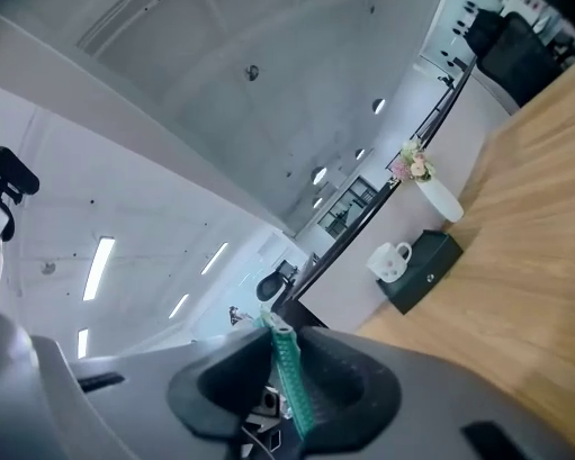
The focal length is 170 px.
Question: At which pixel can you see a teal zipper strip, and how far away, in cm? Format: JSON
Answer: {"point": [289, 381], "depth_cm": 8.0}

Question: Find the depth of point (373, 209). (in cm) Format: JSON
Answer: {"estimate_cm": 58.7}

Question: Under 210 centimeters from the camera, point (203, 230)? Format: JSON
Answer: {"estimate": false}

